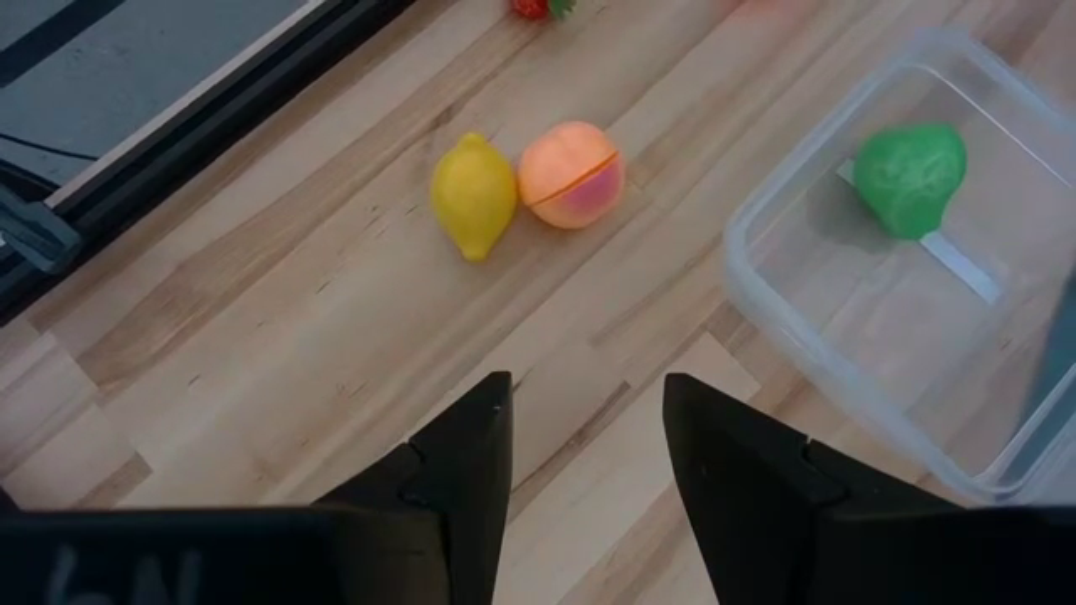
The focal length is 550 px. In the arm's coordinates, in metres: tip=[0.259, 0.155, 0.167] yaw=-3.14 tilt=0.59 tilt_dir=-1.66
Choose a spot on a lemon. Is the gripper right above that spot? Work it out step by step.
Lemon: pixel (473, 187)
Going straight down, the gripper lands at: (542, 426)
Gap right in the image ≈ -0.035 m
Gap up in the image ≈ 0.110 m
Image right, in the arm's axes = (cos(yaw), sin(yaw)) = (cos(-3.14), sin(-3.14)) = (-1.000, -0.002)
Image up, in the arm's axes = (-sin(yaw), cos(yaw)) = (0.002, -1.000)
Move = gap right * image right + gap up * image up = -0.035 * (-1.000, -0.002) + 0.110 * (0.002, -1.000) = (0.035, -0.110) m
New position = tip + move = (0.259, 0.155) + (0.035, -0.110) = (0.294, 0.045) m
Distance to move = sqrt(0.035^2 + (-0.110)^2) = 0.115 m
Lined up (within 0.02 m)? 0.115 >= 0.02, so no
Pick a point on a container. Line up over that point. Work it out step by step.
Container: pixel (917, 325)
Going straight down, the gripper lands at: (542, 426)
Gap right in the image ≈ 0.209 m
Gap up in the image ≈ 0.055 m
Image right, in the arm's axes = (cos(yaw), sin(yaw)) = (cos(-3.14), sin(-3.14)) = (-1.000, -0.002)
Image up, in the arm's axes = (-sin(yaw), cos(yaw)) = (0.002, -1.000)
Move = gap right * image right + gap up * image up = 0.209 * (-1.000, -0.002) + 0.055 * (0.002, -1.000) = (-0.209, -0.055) m
New position = tip + move = (0.259, 0.155) + (-0.209, -0.055) = (0.050, 0.100) m
Distance to move = sqrt((-0.209)^2 + (-0.055)^2) = 0.216 m
Already lined up (within 0.02 m)? 0.216 >= 0.02, so no
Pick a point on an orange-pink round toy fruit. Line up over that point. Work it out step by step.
Orange-pink round toy fruit: pixel (569, 162)
Going straight down, the gripper lands at: (542, 426)
Gap right in the image ≈ 0.010 m
Gap up in the image ≈ 0.122 m
Image right, in the arm's axes = (cos(yaw), sin(yaw)) = (cos(-3.14), sin(-3.14)) = (-1.000, -0.002)
Image up, in the arm's axes = (-sin(yaw), cos(yaw)) = (0.002, -1.000)
Move = gap right * image right + gap up * image up = 0.010 * (-1.000, -0.002) + 0.122 * (0.002, -1.000) = (-0.010, -0.122) m
New position = tip + move = (0.259, 0.155) + (-0.010, -0.122) = (0.249, 0.033) m
Distance to move = sqrt((-0.010)^2 + (-0.122)^2) = 0.122 m
Already lined up (within 0.02 m)? 0.122 >= 0.02, so no
